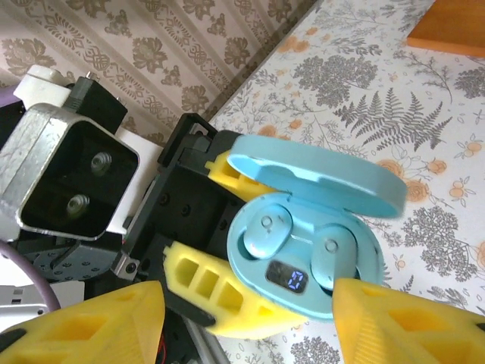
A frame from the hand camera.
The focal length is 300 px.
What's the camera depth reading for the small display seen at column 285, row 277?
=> 10.2 cm.
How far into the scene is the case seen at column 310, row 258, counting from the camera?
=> 10.0 cm.
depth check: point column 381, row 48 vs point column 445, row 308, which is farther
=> Point column 381, row 48.
